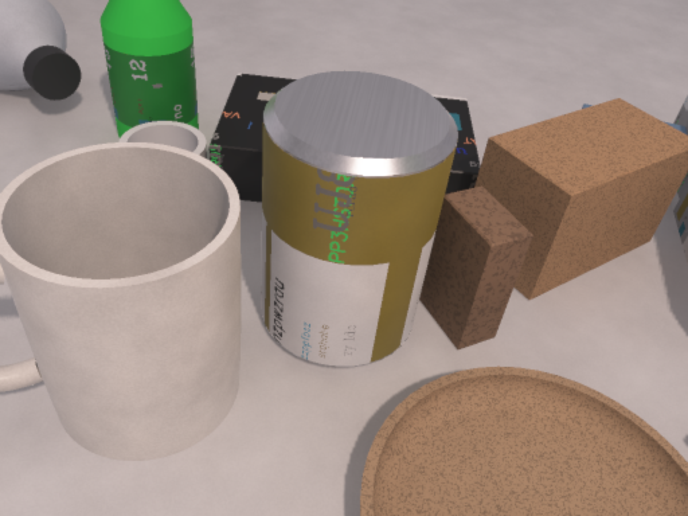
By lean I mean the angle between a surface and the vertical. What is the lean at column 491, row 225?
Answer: 90 degrees
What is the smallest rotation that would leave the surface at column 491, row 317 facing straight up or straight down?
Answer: 90 degrees
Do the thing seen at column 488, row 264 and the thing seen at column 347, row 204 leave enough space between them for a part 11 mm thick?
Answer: no
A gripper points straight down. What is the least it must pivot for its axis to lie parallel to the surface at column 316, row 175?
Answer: 0 degrees
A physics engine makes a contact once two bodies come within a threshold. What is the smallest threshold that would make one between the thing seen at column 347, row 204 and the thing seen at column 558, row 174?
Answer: 55 mm
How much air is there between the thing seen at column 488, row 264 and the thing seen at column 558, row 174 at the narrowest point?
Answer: 29 mm
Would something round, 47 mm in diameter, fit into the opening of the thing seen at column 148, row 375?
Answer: yes
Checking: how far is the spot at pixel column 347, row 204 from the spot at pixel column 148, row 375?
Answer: 88 mm
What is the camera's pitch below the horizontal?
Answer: 41 degrees
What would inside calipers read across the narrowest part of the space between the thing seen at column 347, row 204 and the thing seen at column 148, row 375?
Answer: 17 mm
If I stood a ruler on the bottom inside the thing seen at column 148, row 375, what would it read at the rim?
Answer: 92 mm
